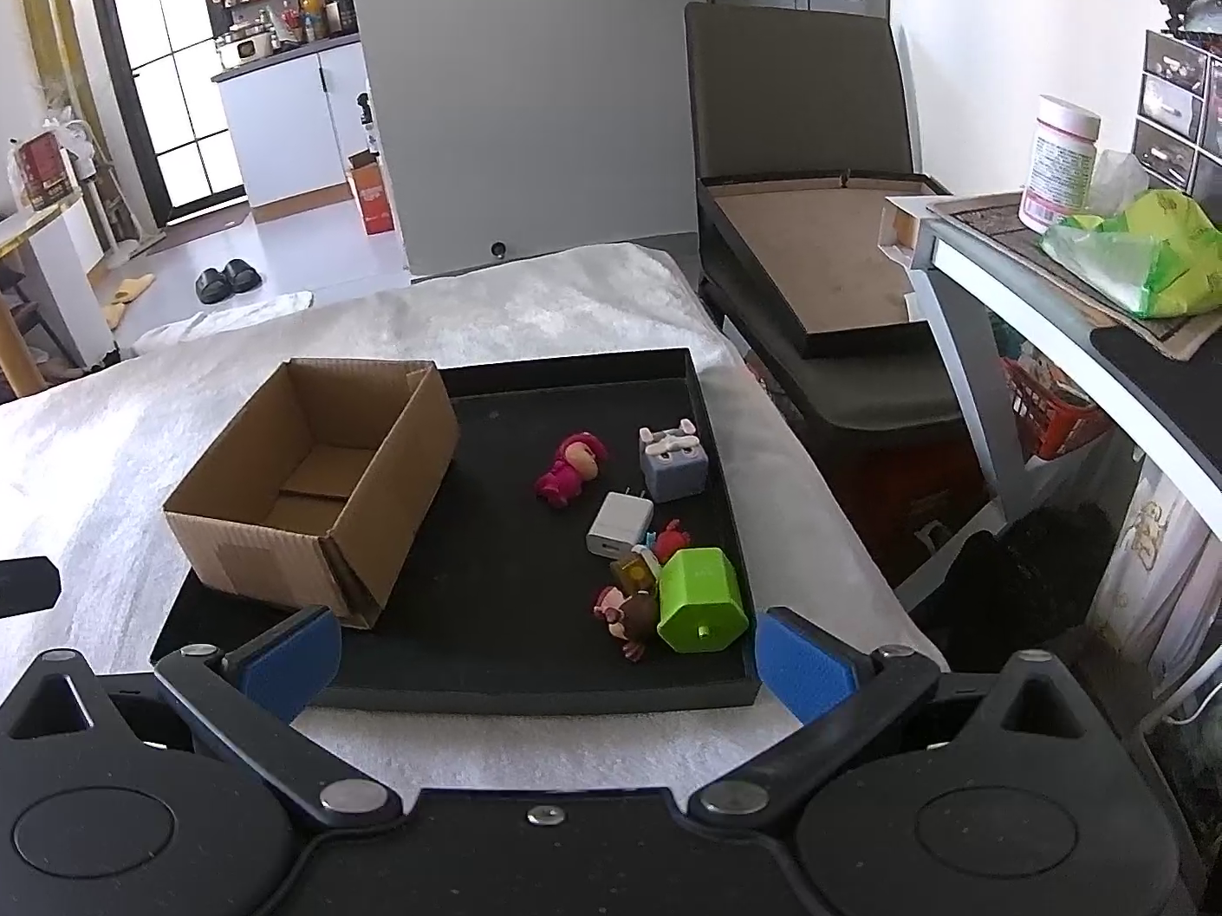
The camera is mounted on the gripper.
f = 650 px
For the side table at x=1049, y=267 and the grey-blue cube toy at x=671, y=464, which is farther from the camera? The grey-blue cube toy.
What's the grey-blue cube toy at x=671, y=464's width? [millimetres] 48 millimetres.
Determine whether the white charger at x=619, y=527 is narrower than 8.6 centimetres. Yep.
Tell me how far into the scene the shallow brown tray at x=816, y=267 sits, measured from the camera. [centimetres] 70 centimetres.
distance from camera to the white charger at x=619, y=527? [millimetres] 440 millimetres.
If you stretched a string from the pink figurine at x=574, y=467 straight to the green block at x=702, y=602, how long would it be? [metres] 0.16 metres.
